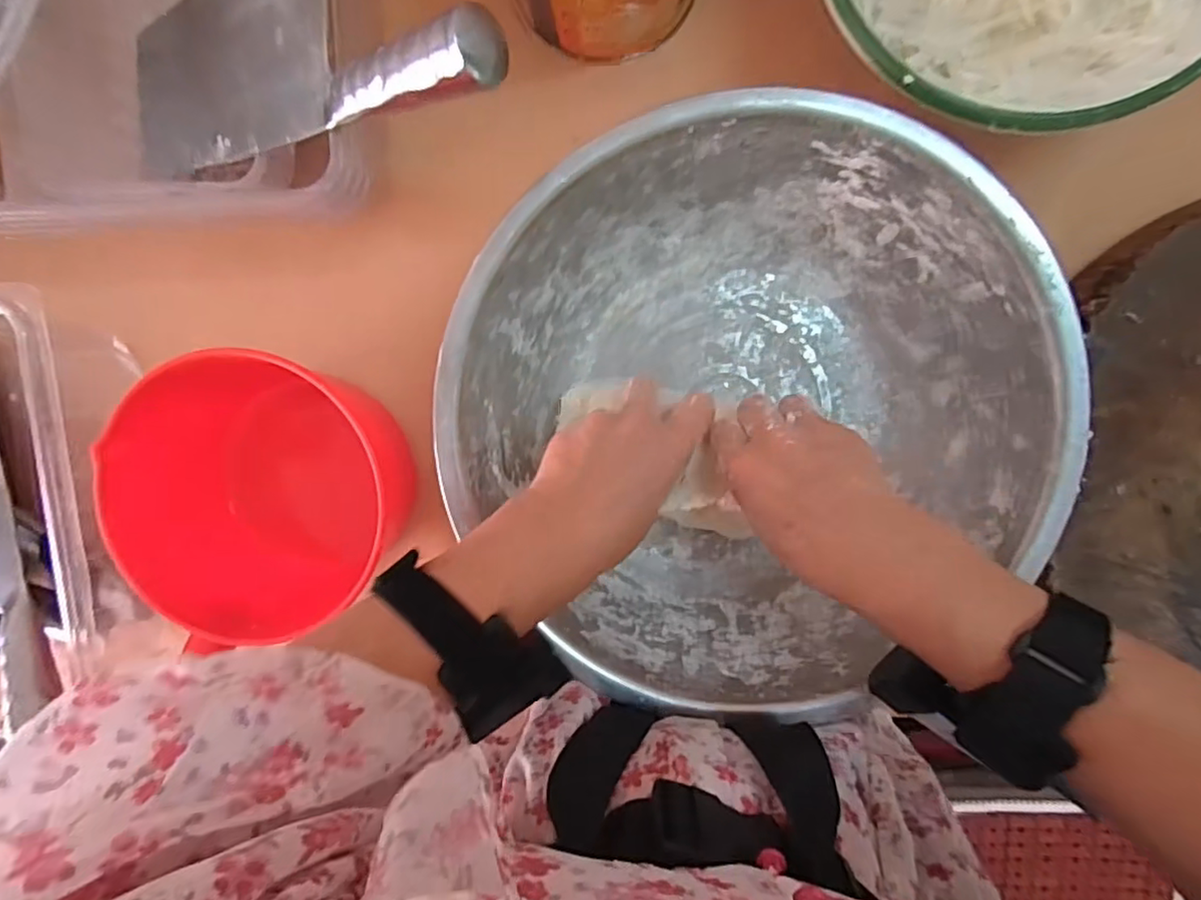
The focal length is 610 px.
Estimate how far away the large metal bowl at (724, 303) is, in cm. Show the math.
Endpoints: (433, 403), (1092, 403)
True span ≈ 41.4 cm
Span in pixels = 1092 - 433 = 659 px
Distance from the camera = focal length * true span / span in pixels = 610 * 41.4 / 659 = 38.3 cm
